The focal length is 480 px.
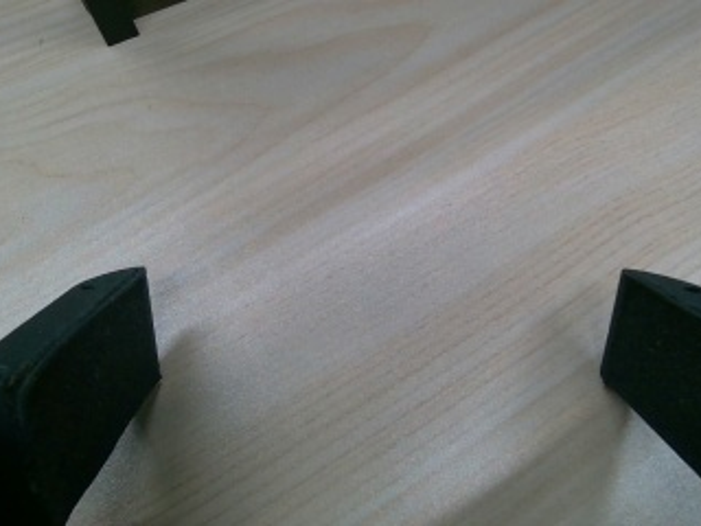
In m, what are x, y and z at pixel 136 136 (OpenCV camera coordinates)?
(-0.077, -0.046, 0.169)

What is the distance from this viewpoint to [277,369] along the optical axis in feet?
0.43

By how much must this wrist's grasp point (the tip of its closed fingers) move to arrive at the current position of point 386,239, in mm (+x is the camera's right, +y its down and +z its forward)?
(5, -15, 38)

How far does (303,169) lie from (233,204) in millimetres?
27

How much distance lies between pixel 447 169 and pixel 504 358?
0.219 feet

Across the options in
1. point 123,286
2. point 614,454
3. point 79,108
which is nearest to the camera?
point 123,286

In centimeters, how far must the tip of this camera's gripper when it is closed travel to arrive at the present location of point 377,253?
3.8

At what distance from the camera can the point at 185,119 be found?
0.17 m

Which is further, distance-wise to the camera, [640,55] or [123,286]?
[640,55]

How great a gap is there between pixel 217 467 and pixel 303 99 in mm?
129

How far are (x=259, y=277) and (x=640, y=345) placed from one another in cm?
9.9

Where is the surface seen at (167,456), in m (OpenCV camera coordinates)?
(-0.047, 0.050, 0.120)

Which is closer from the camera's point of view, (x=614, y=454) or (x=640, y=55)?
(x=614, y=454)

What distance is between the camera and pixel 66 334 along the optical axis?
0.225 feet

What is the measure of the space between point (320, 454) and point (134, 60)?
0.542 ft

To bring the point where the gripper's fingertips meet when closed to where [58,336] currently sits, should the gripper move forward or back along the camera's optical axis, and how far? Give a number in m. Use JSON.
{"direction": "back", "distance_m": 0.046}

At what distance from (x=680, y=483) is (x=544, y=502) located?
1.17 inches

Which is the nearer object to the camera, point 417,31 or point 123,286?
point 123,286

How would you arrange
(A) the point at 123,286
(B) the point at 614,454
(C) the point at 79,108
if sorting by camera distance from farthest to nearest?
(C) the point at 79,108 > (B) the point at 614,454 > (A) the point at 123,286

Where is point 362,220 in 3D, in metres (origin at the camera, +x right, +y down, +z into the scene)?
(0.004, -0.014, 0.155)

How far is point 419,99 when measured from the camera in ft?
0.59

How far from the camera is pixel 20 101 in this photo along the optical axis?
0.17 meters

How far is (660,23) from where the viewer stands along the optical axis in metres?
0.20

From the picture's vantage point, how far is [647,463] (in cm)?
12.1

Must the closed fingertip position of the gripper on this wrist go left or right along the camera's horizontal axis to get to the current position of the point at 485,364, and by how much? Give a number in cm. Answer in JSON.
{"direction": "right", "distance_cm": 3.2}

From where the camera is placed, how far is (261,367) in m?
0.13

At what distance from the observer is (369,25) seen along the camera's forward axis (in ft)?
0.65
